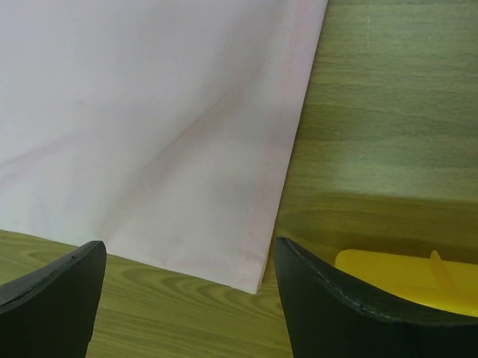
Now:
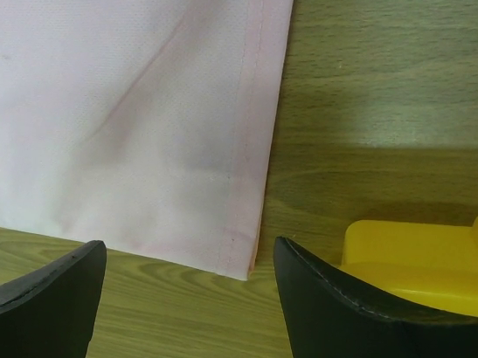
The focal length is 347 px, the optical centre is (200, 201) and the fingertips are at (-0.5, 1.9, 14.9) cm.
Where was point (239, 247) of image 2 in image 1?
[251, 265]
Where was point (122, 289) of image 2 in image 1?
[142, 299]
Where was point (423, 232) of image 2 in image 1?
[394, 260]
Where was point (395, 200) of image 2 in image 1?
[375, 235]
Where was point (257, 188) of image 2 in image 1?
[269, 218]
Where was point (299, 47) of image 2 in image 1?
[309, 118]
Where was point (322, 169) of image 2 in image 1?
[320, 207]
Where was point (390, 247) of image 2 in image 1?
[369, 269]
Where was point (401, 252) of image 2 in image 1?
[378, 273]
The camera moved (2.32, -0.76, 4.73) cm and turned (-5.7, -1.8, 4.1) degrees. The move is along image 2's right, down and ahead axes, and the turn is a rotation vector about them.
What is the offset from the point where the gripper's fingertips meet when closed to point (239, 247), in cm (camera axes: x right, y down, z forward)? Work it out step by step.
Match in image 1: (251, 265)
Lens distortion: small
With the camera's turn undone = (251, 265) rotated by (5.7, 1.8, -4.1) degrees = (265, 226)
Disparity in x = 265 − 239 = 26 px
Pixels from centre = 265 − 200 = 65 px
Depth = (focal length × move right − pixels from centre × move ahead) / disparity = (347 × 2.32 − 65 × 4.73) / 26 = (805.04 − 307.45) / 26 = 497.59 / 26 = 19.1 cm
Right of the camera = (x − centre x) × depth / focal length = (239 − 200) × 19.1 / 347 = 2.1 cm
Down from the camera = (y − centre y) × depth / focal length = (247 − 201) × 19.1 / 347 = 2.5 cm
From the fingertips = (right, down, depth) − fingertips = (2.1, 2.5, 19.1) − (-0.5, 1.9, 14.9) = (2.6, 0.6, 4.2) cm
Between the fingers? no
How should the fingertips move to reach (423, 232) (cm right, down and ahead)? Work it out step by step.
Match in image 1: (394, 260)
Lens distortion: small
With the camera's turn undone = (394, 260) rotated by (5.7, 1.8, -4.1) degrees = (409, 211)
Disparity in y = 211 − 232 = -21 px
Pixels from centre = 211 − 201 = 10 px
Depth = (focal length × move down − pixels from centre × move ahead) / disparity = (347 × (-0.76) − 10 × 4.73) / (-21) = (-263.72 − 47.3) / (-21) = -311.02 / (-21) = 14.8 cm
Right of the camera = (x − centre x) × depth / focal length = (423 − 200) × 14.8 / 347 = 9.5 cm
Down from the camera = (y − centre y) × depth / focal length = (232 − 201) × 14.8 / 347 = 1.3 cm
From the fingertips = (right, down, depth) − fingertips = (9.5, 1.3, 14.8) − (-0.5, 1.9, 14.9) = (10.0, -0.6, -0.1) cm
Between the fingers? no
